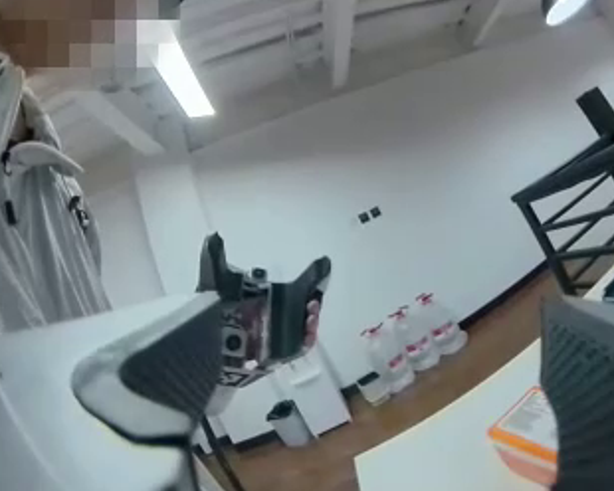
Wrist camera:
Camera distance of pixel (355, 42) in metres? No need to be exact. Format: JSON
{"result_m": 2.5}

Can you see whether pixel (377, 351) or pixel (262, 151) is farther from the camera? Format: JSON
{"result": "pixel (262, 151)"}

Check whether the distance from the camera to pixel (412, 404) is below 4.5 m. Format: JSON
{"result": true}

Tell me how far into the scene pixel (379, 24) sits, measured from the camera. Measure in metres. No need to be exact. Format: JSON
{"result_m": 2.4}

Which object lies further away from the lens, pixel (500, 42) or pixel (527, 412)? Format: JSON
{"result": "pixel (500, 42)"}

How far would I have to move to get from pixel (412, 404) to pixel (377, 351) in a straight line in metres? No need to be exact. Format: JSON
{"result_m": 0.5}

